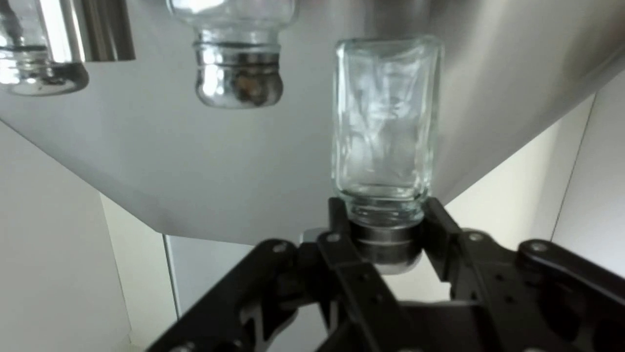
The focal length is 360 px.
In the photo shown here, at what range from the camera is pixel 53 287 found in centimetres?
64.0

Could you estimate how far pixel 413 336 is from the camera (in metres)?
0.073

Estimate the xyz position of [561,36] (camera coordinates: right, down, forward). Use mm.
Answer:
(137, -78, 199)

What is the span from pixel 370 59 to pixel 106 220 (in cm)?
77.5

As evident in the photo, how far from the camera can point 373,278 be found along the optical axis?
9.5 cm

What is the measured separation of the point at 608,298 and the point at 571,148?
47.0cm

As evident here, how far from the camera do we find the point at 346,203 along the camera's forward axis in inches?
6.02

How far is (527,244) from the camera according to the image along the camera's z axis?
0.119m

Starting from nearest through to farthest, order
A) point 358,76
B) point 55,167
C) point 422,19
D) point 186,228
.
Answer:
point 358,76 < point 422,19 < point 186,228 < point 55,167

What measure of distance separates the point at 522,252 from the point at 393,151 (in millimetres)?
57

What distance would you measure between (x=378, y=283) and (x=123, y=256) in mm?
819

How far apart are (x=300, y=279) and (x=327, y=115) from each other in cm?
16.4

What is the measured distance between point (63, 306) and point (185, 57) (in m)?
0.642

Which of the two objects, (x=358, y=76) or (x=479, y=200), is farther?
(x=479, y=200)

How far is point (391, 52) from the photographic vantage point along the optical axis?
134mm

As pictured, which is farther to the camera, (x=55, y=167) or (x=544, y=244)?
(x=55, y=167)

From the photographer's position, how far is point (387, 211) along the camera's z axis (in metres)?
0.146

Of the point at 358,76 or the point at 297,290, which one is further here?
the point at 358,76

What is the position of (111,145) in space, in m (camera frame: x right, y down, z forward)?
(-0.188, -0.029, 0.330)

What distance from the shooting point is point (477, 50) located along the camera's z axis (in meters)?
0.213

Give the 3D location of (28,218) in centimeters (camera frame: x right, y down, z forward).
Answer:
(-46.6, 6.8, 58.3)

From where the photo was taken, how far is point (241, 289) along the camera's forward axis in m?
0.097

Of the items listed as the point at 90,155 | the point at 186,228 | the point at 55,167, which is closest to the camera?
the point at 90,155
